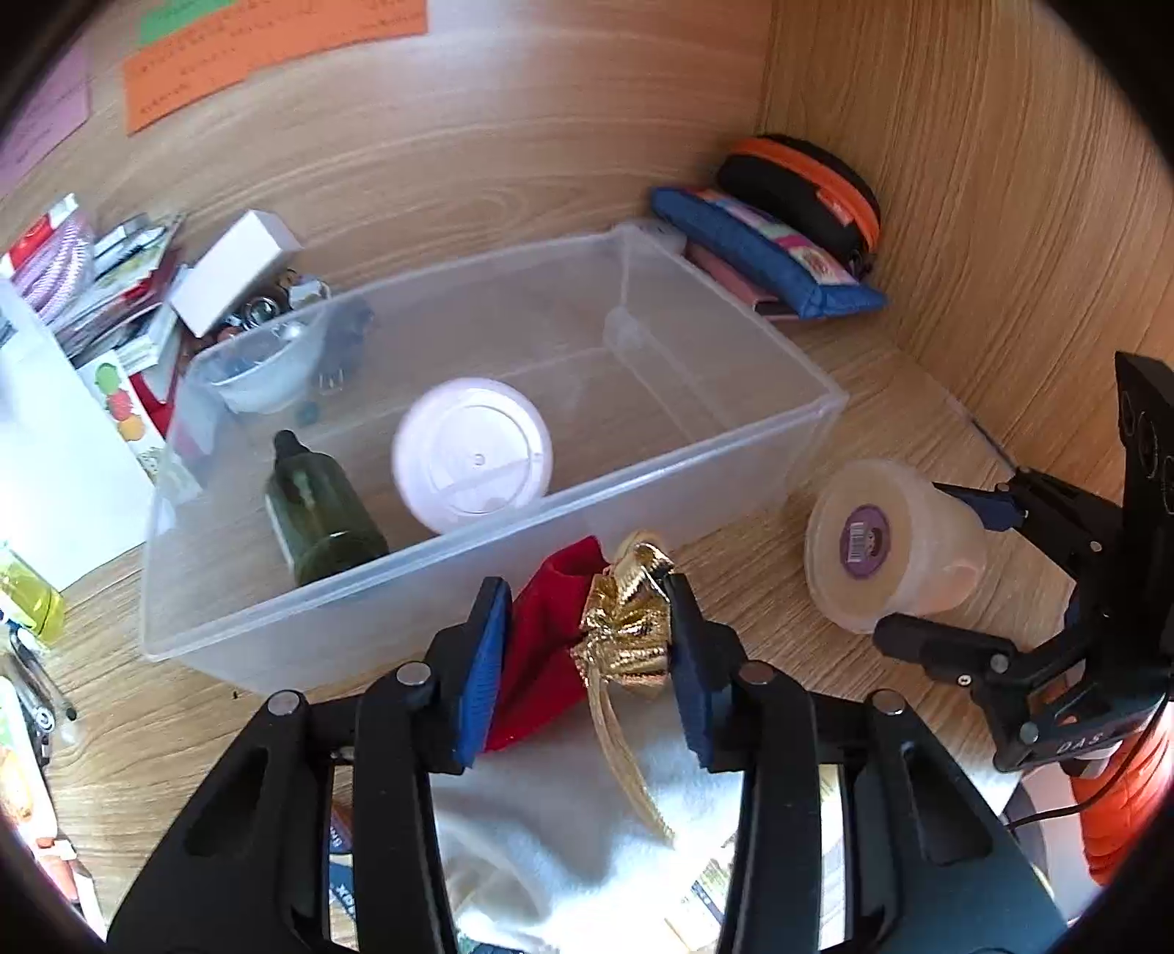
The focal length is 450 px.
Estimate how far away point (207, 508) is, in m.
0.188
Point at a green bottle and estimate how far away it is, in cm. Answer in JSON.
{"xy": [322, 514], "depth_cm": 15.0}
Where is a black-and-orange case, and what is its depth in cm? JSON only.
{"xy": [807, 191], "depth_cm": 26.8}
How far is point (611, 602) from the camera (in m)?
0.107
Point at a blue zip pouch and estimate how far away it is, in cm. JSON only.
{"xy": [771, 257], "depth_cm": 27.5}
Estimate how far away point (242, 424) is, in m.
0.199
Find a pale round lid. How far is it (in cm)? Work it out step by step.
Position in the image: (473, 456)
Edges: (392, 475), (545, 424)
Span in pixels = √((545 - 392)² + (475 - 424)²) = 161 px
Actual span ≈ 5.7 cm
Depth = focal length · actual span / span in pixels = 450 · 5.7 / 161 = 15.9 cm
